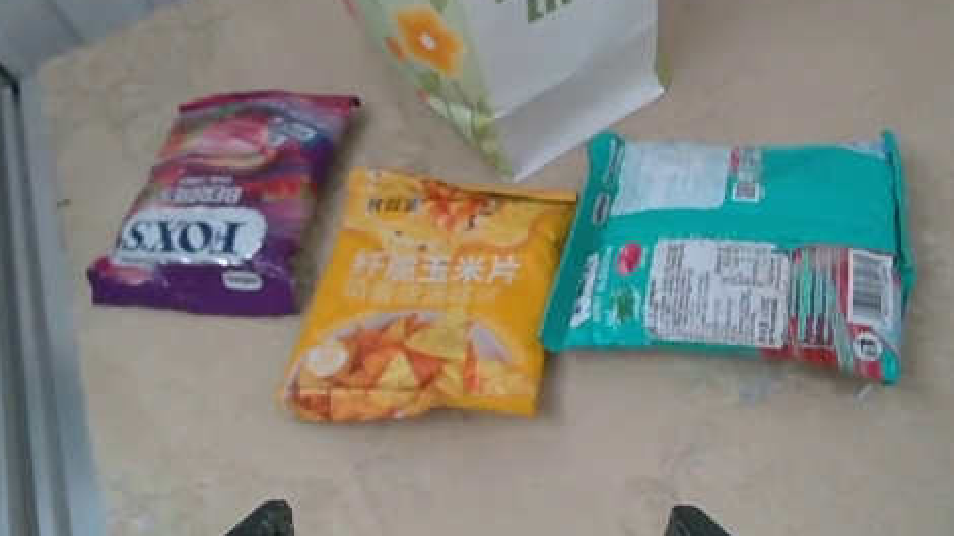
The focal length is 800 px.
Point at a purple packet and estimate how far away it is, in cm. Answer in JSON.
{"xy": [210, 234], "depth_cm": 44.6}
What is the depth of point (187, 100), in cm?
58.1
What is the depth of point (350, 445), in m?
0.383
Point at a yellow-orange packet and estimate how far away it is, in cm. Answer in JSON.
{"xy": [423, 319], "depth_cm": 39.4}
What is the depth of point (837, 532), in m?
0.312
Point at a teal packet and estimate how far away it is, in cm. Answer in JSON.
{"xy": [707, 248], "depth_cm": 36.0}
